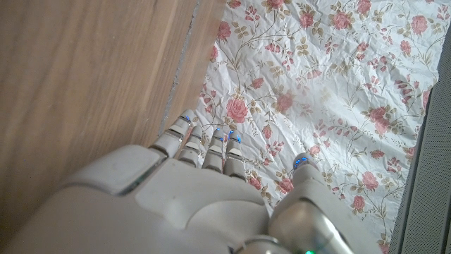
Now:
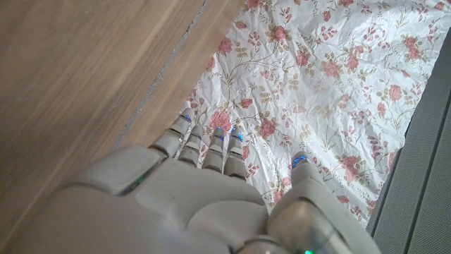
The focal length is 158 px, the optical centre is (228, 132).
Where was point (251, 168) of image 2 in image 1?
[276, 146]
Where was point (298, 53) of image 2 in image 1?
[301, 15]
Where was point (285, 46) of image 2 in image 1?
[286, 11]
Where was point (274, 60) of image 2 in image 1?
[277, 29]
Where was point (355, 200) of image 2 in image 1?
[391, 152]
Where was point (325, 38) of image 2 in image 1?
out of view
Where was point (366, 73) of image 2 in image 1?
[382, 12]
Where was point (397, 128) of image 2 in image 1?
[427, 63]
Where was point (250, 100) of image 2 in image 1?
[261, 79]
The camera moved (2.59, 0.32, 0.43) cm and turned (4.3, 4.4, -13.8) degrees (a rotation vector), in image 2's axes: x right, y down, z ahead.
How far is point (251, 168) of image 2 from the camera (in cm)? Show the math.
Same point in image 1: (276, 146)
Lens distortion: small
Corrected for the turn = (276, 146) rotated by (-4.3, -4.4, 13.8) degrees = (258, 167)
Parallax in x = 258 - 251 = 7 px, too small to triangulate
Depth ≈ 55.9 cm
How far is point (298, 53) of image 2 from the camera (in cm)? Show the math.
Same point in image 1: (301, 15)
Lens distortion: small, but non-square pixels can throw off triangulation
Depth ≈ 59.8 cm
